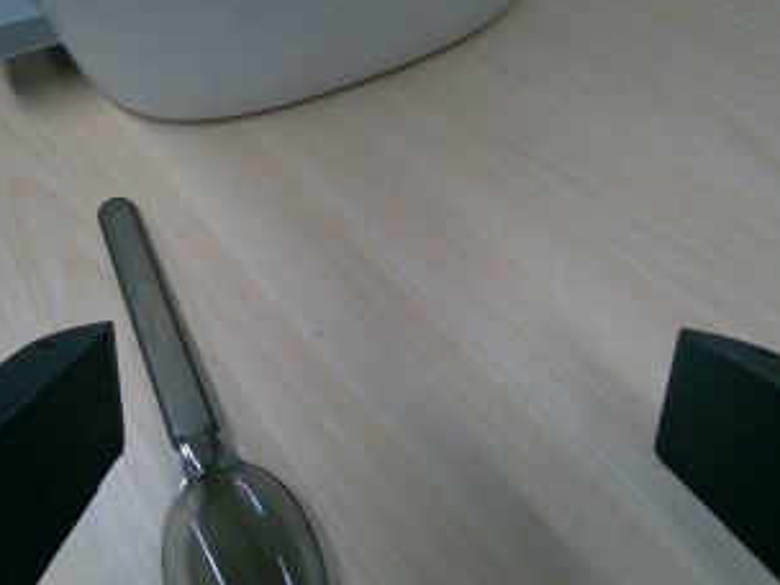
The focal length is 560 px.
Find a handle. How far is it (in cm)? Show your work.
Position in the image: (147, 291)
Endpoints: (133, 327), (177, 312)
Span in pixels = √((177 - 133)² + (327 - 312)²) = 46 px
Actual span ≈ 1.2 cm
Distance from the camera = focal length × actual span / span in pixels = 560 × 1.2 / 46 = 14.6 cm
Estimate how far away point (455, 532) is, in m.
0.118
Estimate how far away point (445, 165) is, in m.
0.170
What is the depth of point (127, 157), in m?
0.180
